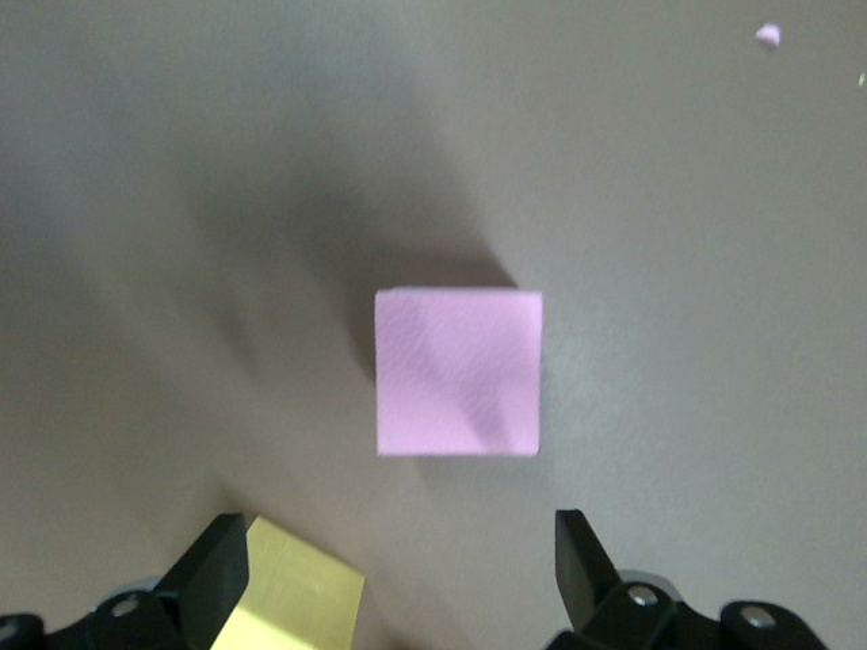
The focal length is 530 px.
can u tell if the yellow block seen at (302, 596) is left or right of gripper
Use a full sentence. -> The side of the gripper that the yellow block seen at (302, 596) is on is the left.
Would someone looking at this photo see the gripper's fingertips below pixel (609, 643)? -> No.
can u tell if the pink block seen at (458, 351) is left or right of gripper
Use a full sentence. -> The side of the gripper that the pink block seen at (458, 351) is on is the right.
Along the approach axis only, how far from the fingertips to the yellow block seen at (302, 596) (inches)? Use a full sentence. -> The remaining forward travel before the fingers are even with the yellow block seen at (302, 596) is 2.4 inches.
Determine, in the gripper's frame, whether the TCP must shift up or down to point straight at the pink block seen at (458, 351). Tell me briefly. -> The gripper should go up.
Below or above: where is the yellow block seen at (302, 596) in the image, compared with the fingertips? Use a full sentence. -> In the image, the yellow block seen at (302, 596) is below the fingertips.
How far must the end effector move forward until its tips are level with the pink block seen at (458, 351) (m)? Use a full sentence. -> For the fingertips to be even with the pink block seen at (458, 351), the arm must advance 0.031 meters.
